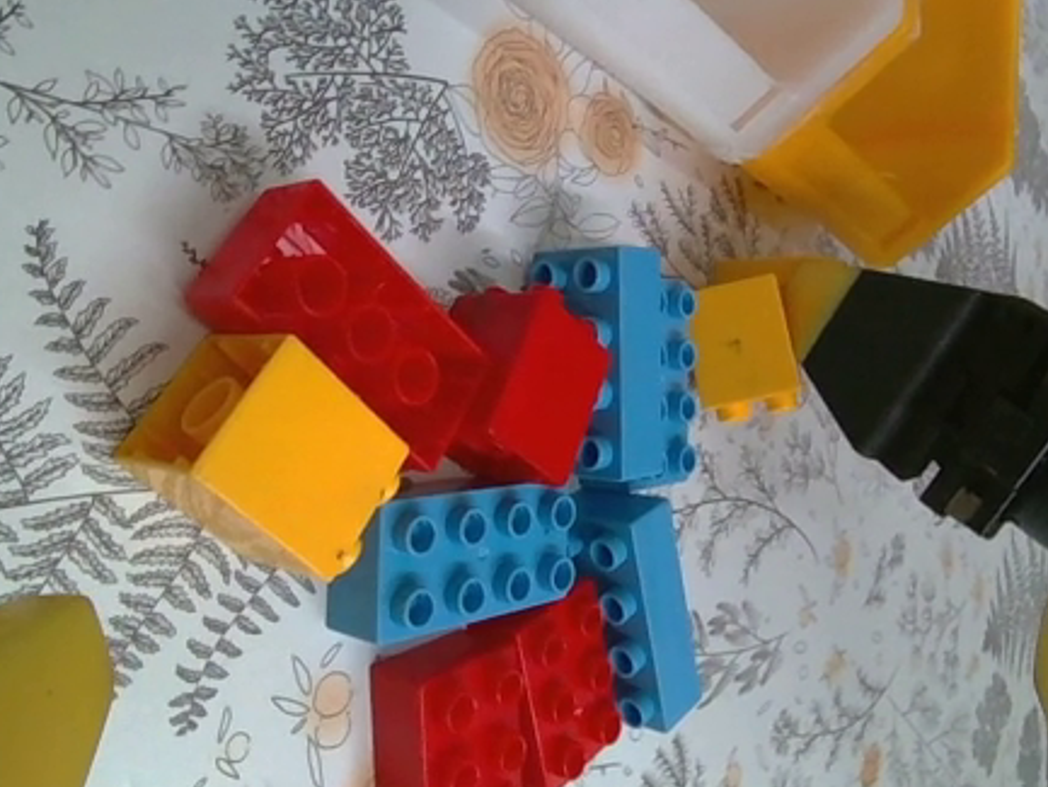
(1) Tap the blue brick located at (451, 563) on its side nearest the yellow lego located at (257, 441). Does it scoot right or left as the camera sees it?
Solution: Right
(2) After trading the spots of the blue brick located at (451, 563) and the yellow lego located at (257, 441), which way would the blue brick located at (451, 563) have moved in the picture, left or right?
Solution: Left
(3) Reading the picture as a north-up map, is the blue brick located at (451, 563) further south than the yellow lego located at (257, 441)?
Solution: Yes
